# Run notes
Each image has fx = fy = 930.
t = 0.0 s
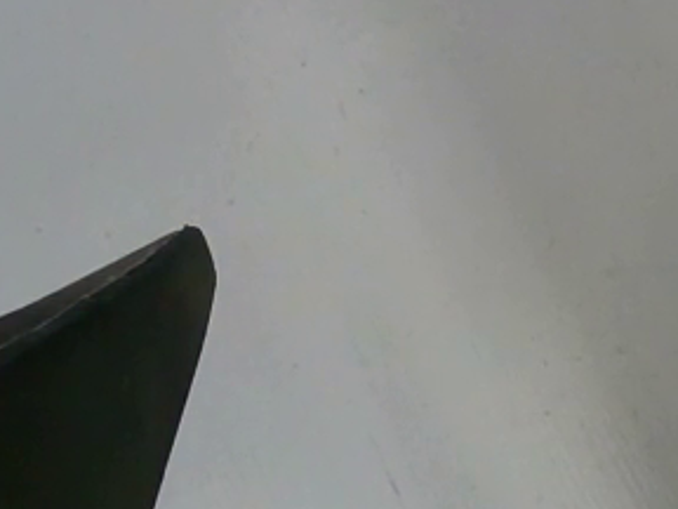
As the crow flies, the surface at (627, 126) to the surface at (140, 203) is 0.267 m.
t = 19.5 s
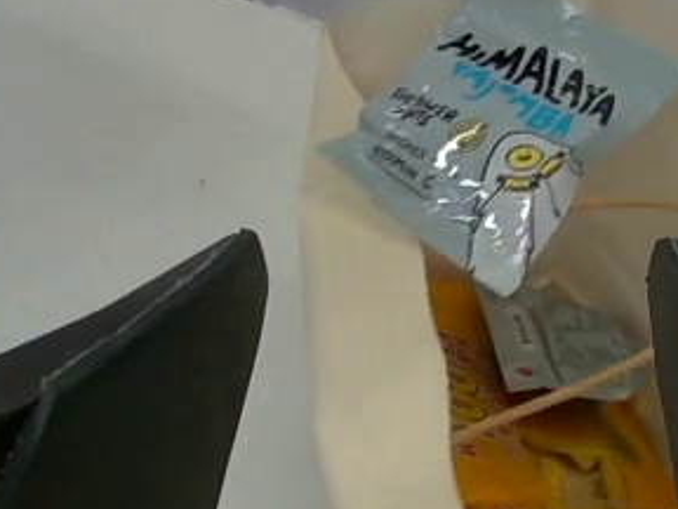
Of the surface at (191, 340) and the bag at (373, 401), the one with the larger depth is the bag at (373, 401).
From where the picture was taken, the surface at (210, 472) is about 0.130 m away.
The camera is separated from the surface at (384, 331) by 0.309 m.
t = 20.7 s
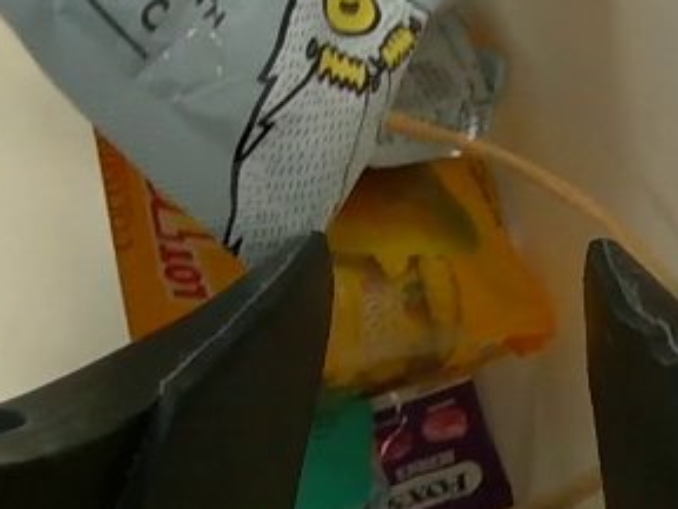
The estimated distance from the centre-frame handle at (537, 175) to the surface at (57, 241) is 0.199 m.
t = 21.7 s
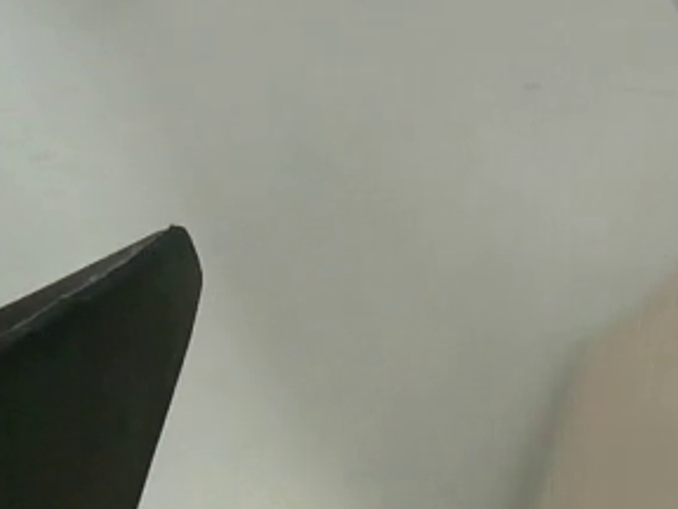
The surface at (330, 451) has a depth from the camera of 0.537 m.
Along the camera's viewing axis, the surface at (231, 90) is 0.622 m out.
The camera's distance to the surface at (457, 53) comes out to 0.661 m.
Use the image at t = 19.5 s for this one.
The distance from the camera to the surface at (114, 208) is 0.699 m.
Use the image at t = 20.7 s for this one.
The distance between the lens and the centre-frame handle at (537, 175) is 0.283 m.
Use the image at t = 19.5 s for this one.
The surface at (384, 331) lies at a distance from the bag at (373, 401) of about 0.023 m.
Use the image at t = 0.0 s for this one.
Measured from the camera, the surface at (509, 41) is 0.511 m away.
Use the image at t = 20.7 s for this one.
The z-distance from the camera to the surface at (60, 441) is 0.071 m.
